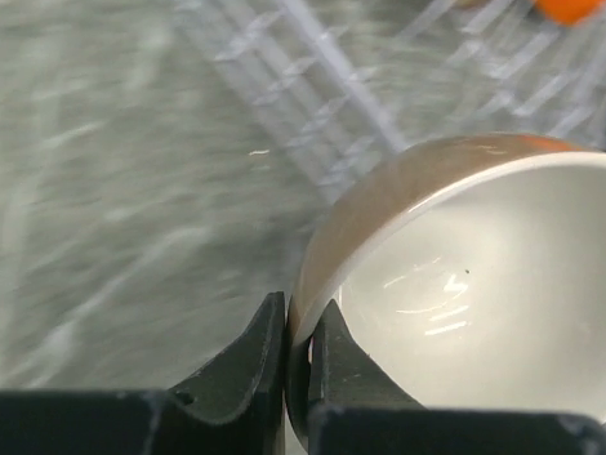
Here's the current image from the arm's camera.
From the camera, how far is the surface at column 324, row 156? 0.327 m
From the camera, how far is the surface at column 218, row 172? 0.290 m
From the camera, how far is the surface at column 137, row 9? 0.269 m
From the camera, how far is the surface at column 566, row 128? 0.471 m
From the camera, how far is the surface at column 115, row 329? 0.259 m
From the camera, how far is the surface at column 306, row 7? 0.323 m
